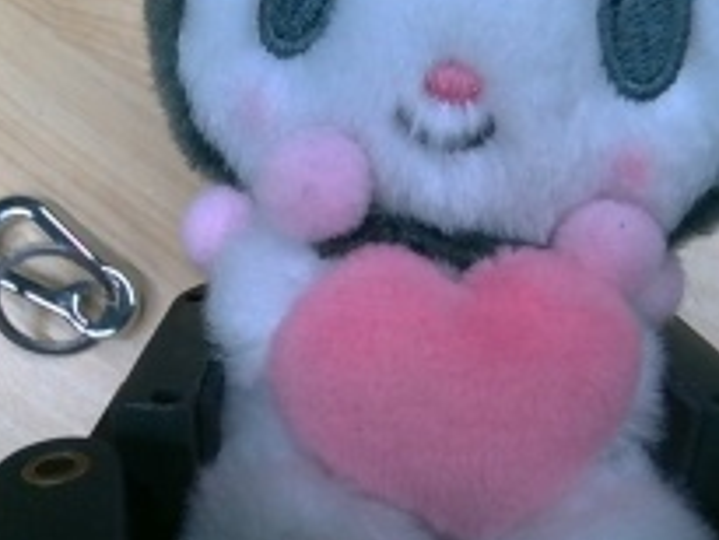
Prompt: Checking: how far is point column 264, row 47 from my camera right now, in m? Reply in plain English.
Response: I'd estimate 0.077 metres.

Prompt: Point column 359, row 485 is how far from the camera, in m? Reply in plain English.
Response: 0.073 metres.

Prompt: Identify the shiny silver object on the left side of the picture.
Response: It is a metal clip with a ring, like one used on a keychain.

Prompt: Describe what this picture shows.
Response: A close-up shows a smiling white plush toy with a pink heart between black gripper parts, above a light wooden surface with a metal clip lying on it.

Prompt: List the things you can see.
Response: A plush toy with a pink heart, a silver metal clip with a ring, black gripper parts and a light wooden surface are in view.

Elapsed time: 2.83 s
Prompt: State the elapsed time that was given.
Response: The elapsed time given is 2.83 s.

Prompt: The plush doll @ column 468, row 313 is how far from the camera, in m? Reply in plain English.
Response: It's roughly 0.073 metres from the lens.

